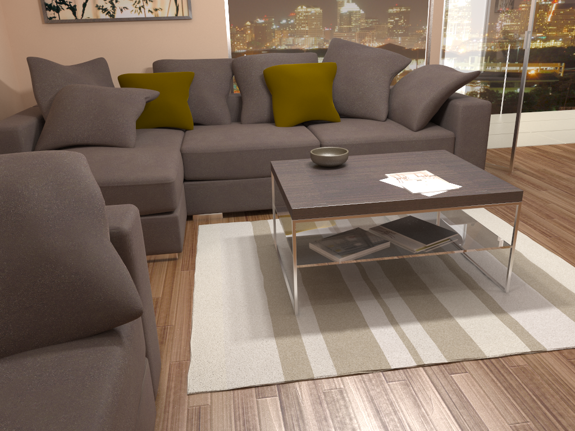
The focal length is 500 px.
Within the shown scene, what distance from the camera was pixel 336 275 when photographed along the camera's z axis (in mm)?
2788

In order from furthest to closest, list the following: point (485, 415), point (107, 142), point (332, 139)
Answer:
point (332, 139), point (107, 142), point (485, 415)

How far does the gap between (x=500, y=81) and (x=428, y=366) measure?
3316 millimetres

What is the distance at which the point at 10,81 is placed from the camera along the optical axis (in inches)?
169

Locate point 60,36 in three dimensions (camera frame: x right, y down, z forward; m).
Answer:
(-2.00, -1.58, 4.40)

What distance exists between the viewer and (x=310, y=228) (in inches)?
109

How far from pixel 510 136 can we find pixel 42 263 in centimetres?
425

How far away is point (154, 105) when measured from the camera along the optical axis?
3.98 metres

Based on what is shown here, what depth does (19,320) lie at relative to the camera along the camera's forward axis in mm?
1252

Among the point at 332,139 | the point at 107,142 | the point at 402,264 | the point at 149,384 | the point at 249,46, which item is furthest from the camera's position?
the point at 249,46

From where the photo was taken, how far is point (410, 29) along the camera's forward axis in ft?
15.9

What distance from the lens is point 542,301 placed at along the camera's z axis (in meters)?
2.46

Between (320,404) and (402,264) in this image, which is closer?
(320,404)

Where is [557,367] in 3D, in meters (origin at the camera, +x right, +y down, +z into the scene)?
(1.09, 0.62, 2.01)

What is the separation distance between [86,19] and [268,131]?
201 centimetres

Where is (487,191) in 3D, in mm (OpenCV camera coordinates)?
(948, -116, 2365)

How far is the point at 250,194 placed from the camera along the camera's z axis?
363 centimetres

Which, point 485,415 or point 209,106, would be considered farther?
point 209,106

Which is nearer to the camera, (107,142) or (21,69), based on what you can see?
(107,142)

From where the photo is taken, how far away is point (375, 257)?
7.83 feet

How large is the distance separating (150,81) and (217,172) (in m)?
1.11

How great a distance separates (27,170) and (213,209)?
2220 millimetres

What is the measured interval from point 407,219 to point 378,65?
5.78ft
